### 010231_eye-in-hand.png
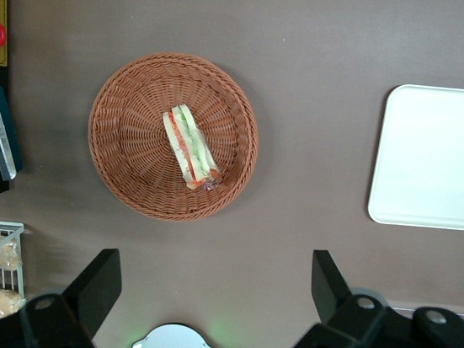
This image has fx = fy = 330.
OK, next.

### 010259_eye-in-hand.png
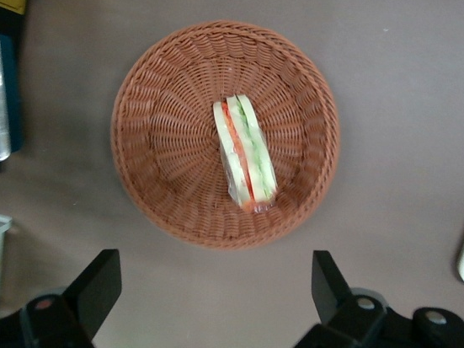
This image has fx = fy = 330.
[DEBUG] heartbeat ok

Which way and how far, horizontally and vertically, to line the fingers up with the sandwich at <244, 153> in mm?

right 15 millimetres and up 12 millimetres

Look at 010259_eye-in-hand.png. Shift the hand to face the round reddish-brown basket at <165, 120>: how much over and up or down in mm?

left 95 millimetres and up 43 millimetres

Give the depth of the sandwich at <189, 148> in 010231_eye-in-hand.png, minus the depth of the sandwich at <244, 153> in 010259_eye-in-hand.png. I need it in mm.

142 millimetres

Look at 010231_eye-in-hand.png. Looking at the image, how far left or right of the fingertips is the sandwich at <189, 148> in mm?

left 70 millimetres

